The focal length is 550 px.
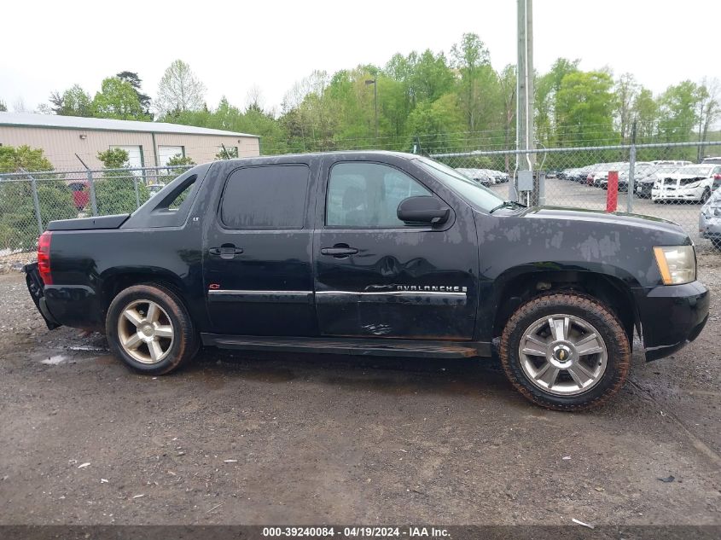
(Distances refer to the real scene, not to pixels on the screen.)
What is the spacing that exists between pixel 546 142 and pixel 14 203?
79.9ft

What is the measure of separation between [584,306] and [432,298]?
102 centimetres

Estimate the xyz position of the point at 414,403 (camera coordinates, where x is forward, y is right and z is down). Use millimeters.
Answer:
(4008, 392, 970)

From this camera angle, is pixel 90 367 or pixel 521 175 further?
pixel 521 175

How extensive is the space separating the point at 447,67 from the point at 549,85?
10.3m

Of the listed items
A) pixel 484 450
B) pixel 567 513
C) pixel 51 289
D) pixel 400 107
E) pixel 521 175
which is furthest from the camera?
pixel 400 107

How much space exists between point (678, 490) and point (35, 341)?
595 cm

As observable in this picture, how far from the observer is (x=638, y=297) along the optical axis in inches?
142

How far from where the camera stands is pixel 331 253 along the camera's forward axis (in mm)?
4082

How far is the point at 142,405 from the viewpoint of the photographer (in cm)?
412

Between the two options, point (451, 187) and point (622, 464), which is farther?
point (451, 187)

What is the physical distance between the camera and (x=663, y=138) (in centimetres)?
3600

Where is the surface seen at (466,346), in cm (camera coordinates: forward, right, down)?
(397, 76, 55)

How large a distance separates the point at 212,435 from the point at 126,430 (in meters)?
0.62

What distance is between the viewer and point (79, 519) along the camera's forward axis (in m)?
2.75

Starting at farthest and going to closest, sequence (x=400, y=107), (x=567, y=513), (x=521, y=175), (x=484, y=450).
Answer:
1. (x=400, y=107)
2. (x=521, y=175)
3. (x=484, y=450)
4. (x=567, y=513)

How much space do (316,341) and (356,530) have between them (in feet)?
6.06

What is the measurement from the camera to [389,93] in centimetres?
5694

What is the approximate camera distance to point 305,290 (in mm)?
4184

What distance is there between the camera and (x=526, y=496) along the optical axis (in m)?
2.82

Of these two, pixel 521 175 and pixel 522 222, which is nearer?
pixel 522 222

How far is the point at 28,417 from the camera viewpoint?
3.99 metres

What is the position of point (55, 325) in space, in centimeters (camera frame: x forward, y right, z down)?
(515, -285, 52)
